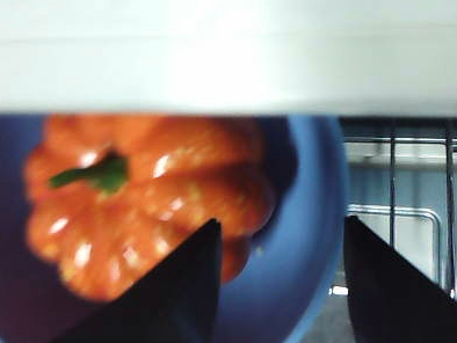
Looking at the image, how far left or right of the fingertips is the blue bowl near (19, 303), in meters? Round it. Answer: 0.09 to the left
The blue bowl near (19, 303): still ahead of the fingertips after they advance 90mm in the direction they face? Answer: nope
